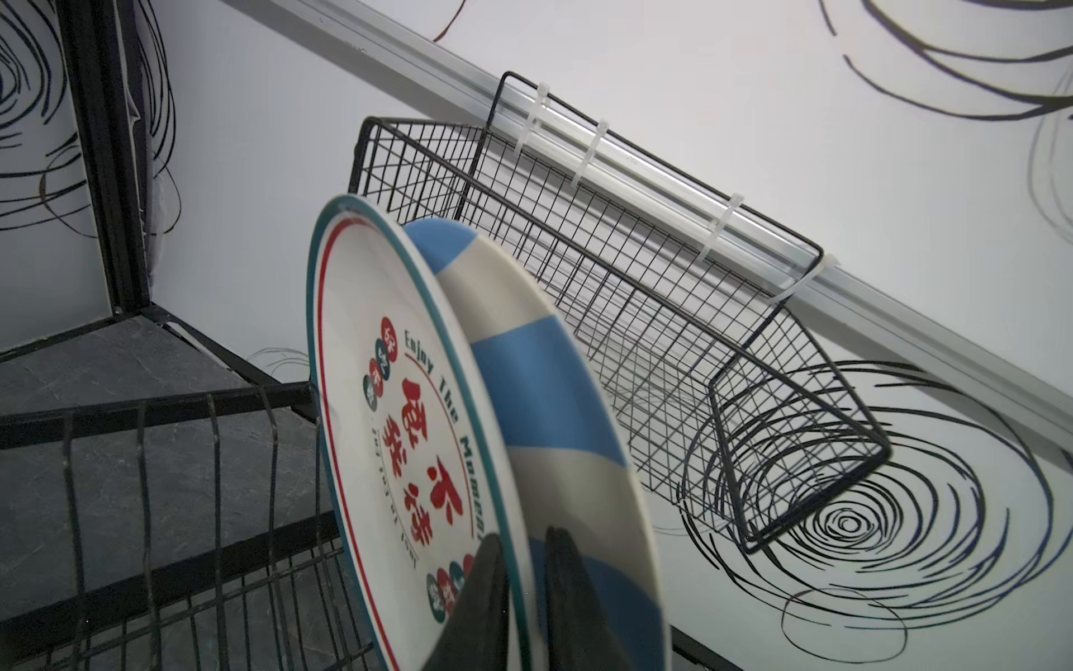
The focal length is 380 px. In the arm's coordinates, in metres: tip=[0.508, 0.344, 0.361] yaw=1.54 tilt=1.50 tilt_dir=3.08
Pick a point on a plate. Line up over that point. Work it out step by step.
Plate: pixel (419, 467)
Where the gripper would land: (520, 548)
Error right in the image ≈ -0.027 m
Error up in the image ≈ 0.048 m
Image right, in the arm's axes = (cos(yaw), sin(yaw)) = (cos(1.54), sin(1.54)) = (0.031, 1.000)
Image up, in the arm's axes = (-sin(yaw), cos(yaw)) = (-1.000, 0.031)
Move = error right · image right + error up · image up = -0.027 · (0.031, 1.000) + 0.048 · (-1.000, 0.031) = (-0.049, -0.026) m
Goal = tip + move = (0.508, 0.344) + (-0.049, -0.026) = (0.459, 0.318) m
Length of the move = √((-0.049)² + (-0.026)²) = 0.055 m
Lined up already (within 0.02 m)? 0.055 ≥ 0.02, so no
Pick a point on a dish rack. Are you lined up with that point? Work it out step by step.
Dish rack: pixel (754, 434)
Where the gripper would land: (520, 548)
Error right in the image ≈ 0.287 m
Error up in the image ≈ 0.217 m
Image right, in the arm's axes = (cos(yaw), sin(yaw)) = (cos(1.54), sin(1.54)) = (0.031, 1.000)
Image up, in the arm's axes = (-sin(yaw), cos(yaw)) = (-1.000, 0.031)
Move = error right · image right + error up · image up = 0.287 · (0.031, 1.000) + 0.217 · (-1.000, 0.031) = (-0.208, 0.294) m
Goal = tip + move = (0.508, 0.344) + (-0.208, 0.294) = (0.300, 0.638) m
Length of the move = √((-0.208)² + 0.294²) = 0.360 m
Lined up (within 0.02 m)? 0.360 ≥ 0.02, so no
